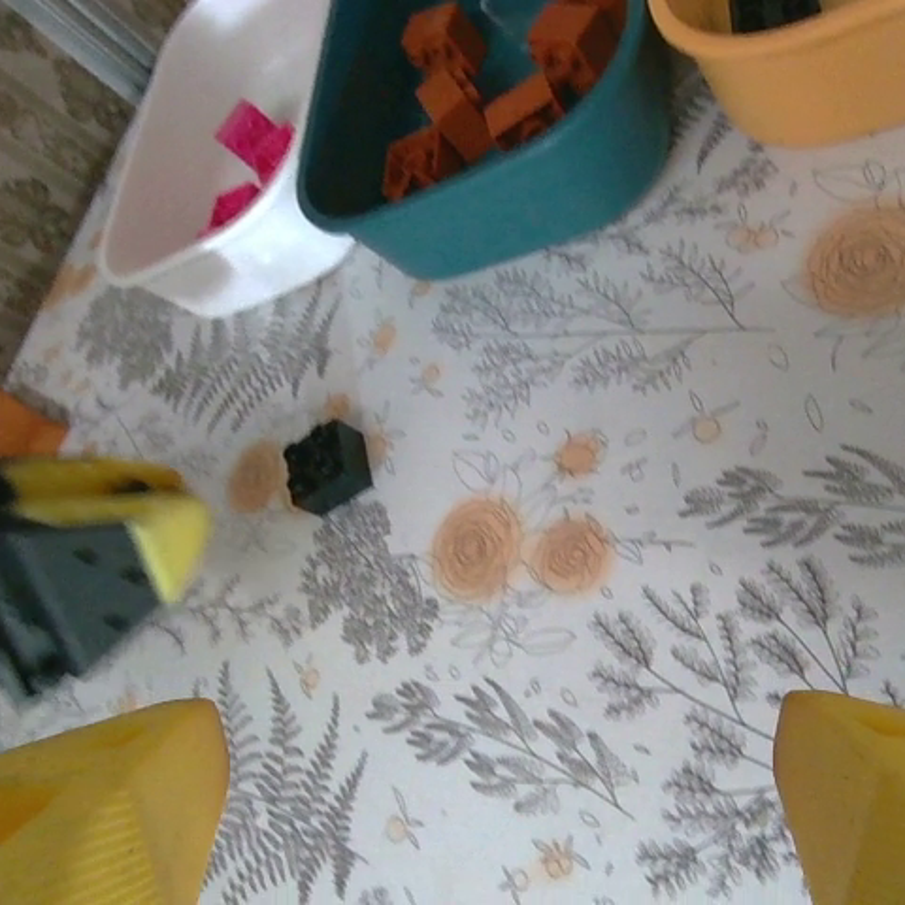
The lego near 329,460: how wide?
38mm
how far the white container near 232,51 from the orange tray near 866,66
441mm
